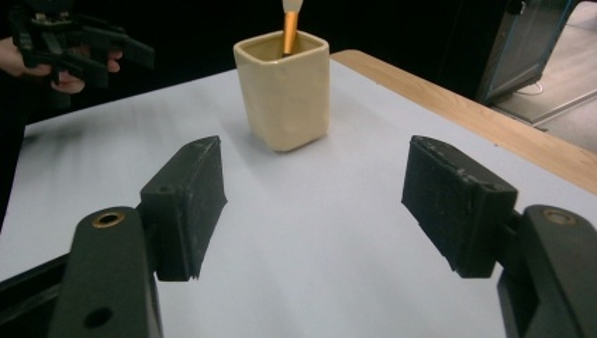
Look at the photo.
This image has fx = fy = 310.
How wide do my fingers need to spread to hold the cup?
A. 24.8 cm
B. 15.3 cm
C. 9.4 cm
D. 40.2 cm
C

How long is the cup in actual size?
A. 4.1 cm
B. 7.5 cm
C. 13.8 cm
C

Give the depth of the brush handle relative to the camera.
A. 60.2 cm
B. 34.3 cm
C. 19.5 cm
B

